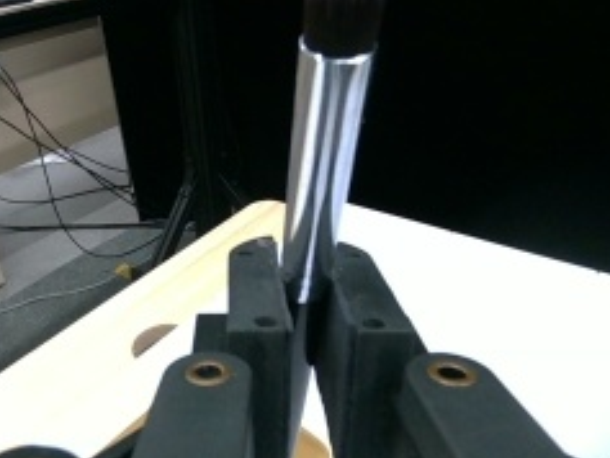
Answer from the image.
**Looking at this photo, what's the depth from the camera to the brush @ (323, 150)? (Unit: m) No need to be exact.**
0.08 m.

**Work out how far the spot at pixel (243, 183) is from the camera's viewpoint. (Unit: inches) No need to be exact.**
59 in.

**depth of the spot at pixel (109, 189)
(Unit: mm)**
1953 mm.

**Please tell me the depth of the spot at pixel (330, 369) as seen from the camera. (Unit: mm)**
88 mm.

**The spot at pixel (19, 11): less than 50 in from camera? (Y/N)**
Y.

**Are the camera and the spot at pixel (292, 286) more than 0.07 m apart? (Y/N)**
Y.

